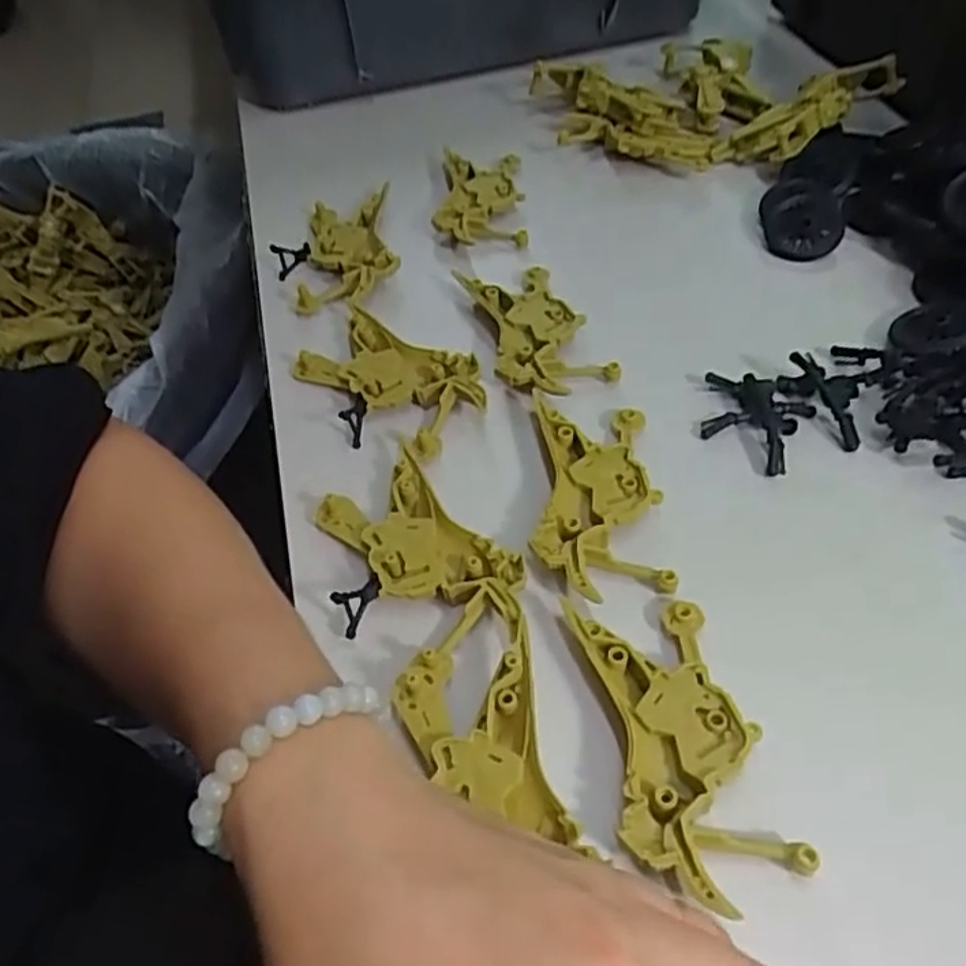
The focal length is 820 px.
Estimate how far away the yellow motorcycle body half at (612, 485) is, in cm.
32.5
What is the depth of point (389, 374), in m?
0.370
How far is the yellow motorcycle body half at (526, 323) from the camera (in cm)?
39.2
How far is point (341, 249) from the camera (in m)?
0.438
